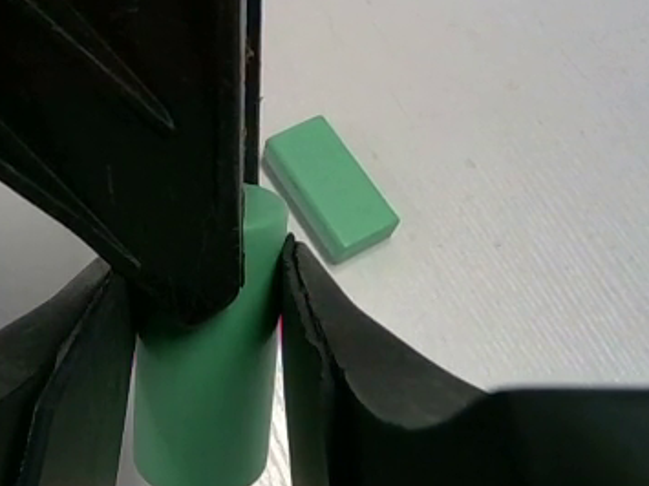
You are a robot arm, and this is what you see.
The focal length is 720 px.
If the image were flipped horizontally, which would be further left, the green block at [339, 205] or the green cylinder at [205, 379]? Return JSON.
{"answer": "the green block"}
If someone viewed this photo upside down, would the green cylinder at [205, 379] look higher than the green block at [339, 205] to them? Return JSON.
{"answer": "yes"}
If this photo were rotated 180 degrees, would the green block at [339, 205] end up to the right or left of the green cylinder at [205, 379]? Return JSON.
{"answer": "left"}
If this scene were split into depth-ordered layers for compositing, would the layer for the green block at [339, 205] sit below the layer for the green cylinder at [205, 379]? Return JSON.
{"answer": "yes"}
